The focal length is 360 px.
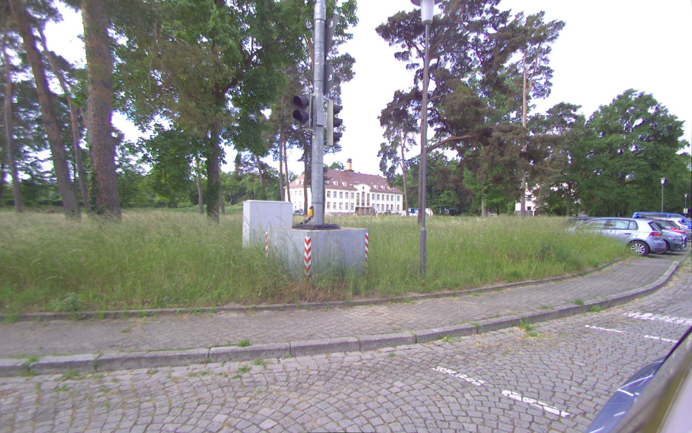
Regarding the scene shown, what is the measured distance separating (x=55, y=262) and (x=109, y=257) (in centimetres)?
68

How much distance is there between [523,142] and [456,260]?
36.5 ft

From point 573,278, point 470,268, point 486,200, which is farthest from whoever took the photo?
point 486,200

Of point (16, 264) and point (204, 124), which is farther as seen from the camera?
point (204, 124)

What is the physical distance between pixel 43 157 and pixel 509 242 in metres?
92.9

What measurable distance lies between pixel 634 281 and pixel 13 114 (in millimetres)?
50831

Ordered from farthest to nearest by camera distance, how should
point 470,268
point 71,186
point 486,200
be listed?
point 486,200 → point 71,186 → point 470,268

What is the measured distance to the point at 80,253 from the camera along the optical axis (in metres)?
5.48

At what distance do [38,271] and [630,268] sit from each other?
13.1 m

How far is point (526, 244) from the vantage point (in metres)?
8.92

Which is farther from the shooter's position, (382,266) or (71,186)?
(71,186)

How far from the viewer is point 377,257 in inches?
300

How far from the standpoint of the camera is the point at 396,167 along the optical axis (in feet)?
243

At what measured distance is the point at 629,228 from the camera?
1406 cm

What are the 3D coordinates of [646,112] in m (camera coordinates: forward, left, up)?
(67.91, -57.99, 18.27)

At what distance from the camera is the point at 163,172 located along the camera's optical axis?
1726cm

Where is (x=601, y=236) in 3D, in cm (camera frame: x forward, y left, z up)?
(1210, -880, -77)

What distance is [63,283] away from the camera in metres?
5.24

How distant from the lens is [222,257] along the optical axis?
615cm

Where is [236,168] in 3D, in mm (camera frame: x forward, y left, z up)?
(57316, 16723, 6701)

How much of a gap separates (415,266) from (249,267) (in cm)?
303

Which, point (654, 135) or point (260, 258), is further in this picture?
point (654, 135)

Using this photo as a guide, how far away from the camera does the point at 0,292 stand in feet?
16.4
